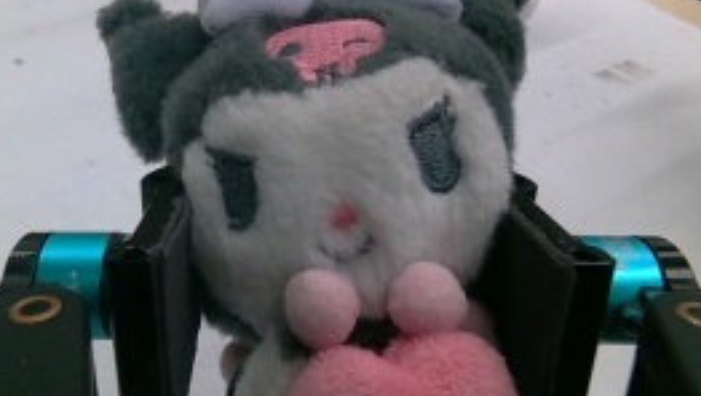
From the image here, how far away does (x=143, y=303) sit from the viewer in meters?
0.07

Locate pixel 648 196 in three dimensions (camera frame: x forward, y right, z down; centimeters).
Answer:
(35.9, 17.0, -0.1)

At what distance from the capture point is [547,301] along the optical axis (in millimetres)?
73

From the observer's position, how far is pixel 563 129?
0.39m

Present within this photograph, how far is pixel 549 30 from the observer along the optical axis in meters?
0.49

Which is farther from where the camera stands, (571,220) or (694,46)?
(694,46)

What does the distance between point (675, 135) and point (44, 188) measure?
392mm

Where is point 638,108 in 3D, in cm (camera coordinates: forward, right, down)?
(42.6, 19.6, -6.2)

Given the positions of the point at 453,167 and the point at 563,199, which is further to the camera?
the point at 563,199

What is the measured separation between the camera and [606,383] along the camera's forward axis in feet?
0.86

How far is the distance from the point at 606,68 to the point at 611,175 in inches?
5.15

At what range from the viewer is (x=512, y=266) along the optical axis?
79 millimetres

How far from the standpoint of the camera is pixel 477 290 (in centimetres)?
8.3

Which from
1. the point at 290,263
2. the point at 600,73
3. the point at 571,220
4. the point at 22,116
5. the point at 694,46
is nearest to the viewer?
the point at 290,263

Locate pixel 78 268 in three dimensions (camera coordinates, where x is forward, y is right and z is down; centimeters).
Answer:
(7.5, -3.7, 1.0)

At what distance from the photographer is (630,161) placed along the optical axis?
38.0 centimetres

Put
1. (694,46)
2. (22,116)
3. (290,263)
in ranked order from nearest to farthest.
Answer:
(290,263) → (22,116) → (694,46)

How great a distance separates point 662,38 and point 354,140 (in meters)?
0.53

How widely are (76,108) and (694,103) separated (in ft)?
1.39

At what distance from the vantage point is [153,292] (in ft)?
0.23

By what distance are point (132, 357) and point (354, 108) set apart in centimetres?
4.3

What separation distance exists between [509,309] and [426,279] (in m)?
0.02
